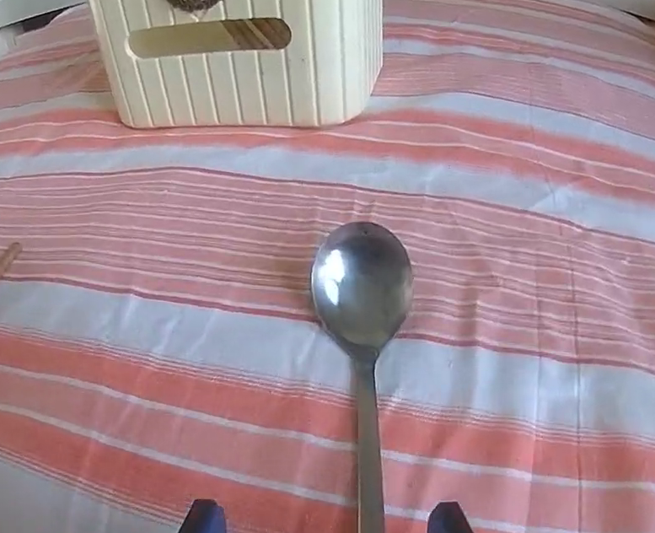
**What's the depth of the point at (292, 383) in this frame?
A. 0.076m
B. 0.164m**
B

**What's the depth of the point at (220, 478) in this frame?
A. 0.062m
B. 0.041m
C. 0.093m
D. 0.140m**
D

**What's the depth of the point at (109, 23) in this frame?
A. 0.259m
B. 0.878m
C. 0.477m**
A

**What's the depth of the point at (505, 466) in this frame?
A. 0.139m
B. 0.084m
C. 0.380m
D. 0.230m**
A

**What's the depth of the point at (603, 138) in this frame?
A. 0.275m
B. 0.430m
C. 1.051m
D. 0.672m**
A

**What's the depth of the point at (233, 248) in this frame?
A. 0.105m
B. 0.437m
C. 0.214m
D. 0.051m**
C

